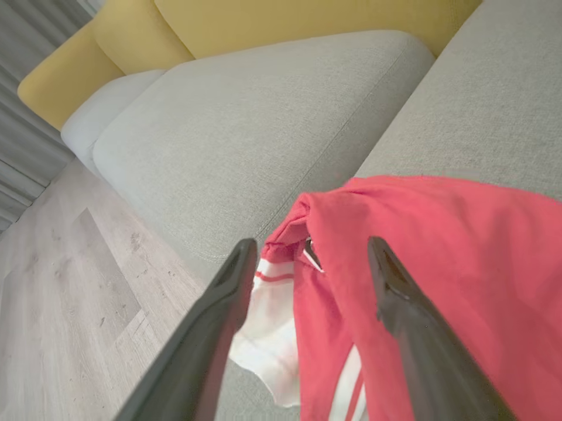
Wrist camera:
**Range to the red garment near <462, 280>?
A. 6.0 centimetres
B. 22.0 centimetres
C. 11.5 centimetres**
C. 11.5 centimetres

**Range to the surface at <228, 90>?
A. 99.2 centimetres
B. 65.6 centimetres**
B. 65.6 centimetres

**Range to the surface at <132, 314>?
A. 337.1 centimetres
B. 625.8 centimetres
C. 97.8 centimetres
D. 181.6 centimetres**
C. 97.8 centimetres

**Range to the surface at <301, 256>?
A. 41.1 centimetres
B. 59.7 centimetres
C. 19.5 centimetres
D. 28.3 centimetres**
C. 19.5 centimetres

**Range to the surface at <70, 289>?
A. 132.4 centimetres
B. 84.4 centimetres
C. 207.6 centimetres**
A. 132.4 centimetres

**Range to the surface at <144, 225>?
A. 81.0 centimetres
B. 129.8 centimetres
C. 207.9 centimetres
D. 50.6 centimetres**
B. 129.8 centimetres

